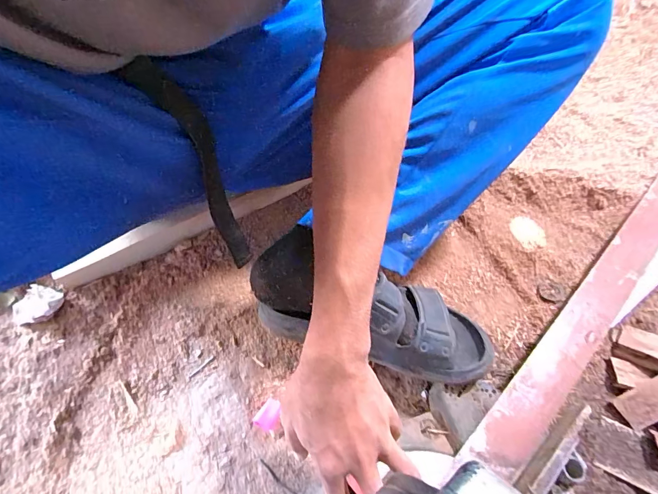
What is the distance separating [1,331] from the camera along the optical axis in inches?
17.97

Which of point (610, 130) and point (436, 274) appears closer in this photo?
point (436, 274)

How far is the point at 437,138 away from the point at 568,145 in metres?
0.44

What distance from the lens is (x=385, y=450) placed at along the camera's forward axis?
311 mm

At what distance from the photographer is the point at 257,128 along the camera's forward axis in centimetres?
40.4

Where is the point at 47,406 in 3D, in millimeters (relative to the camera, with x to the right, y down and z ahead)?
(-319, 181, 418)

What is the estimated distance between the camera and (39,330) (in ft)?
1.50

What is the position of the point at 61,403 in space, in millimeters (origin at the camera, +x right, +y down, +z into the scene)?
(-305, 179, 422)

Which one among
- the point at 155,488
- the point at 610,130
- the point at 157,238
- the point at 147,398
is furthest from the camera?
the point at 610,130

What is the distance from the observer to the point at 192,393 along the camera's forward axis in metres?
0.45

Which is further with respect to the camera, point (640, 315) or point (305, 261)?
point (640, 315)

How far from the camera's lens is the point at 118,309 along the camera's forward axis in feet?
1.55

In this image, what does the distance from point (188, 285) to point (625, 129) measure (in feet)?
2.76

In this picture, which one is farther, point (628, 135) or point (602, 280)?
point (628, 135)

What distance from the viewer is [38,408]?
416 mm

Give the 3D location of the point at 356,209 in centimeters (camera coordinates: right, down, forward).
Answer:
(2.0, -2.8, 28.4)

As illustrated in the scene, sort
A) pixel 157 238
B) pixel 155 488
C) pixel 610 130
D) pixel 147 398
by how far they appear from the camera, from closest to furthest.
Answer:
pixel 155 488, pixel 147 398, pixel 157 238, pixel 610 130

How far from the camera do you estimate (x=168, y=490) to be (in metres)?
0.39

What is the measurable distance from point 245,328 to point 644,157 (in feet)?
2.48

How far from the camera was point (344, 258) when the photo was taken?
285mm

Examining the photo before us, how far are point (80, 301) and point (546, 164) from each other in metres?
0.74

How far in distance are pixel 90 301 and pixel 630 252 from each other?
0.74 metres

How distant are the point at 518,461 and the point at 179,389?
37.5cm
